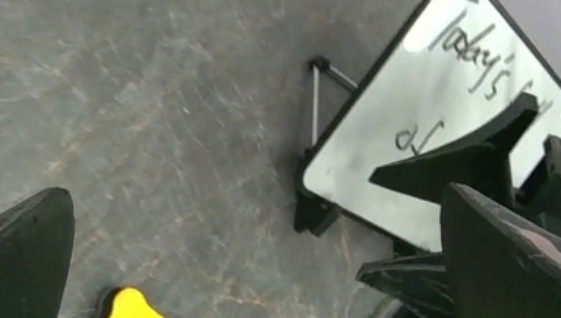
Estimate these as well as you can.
1. Looking at this photo, is pixel (53, 235) or pixel (301, 239) farther from where the picture was taken?
pixel (301, 239)
2. how far pixel (529, 192) from pixel (53, 235)
No need to be exact.
~344mm
3. Distance, pixel (286, 47) to pixel (410, 226)? No need to be exact.
~207mm
4. Could you estimate how far pixel (286, 47) is from the camera? No need to be exact.
~551mm
5. Depth ordering question: pixel (218, 314) in front of pixel (410, 226) relative to the camera?
yes
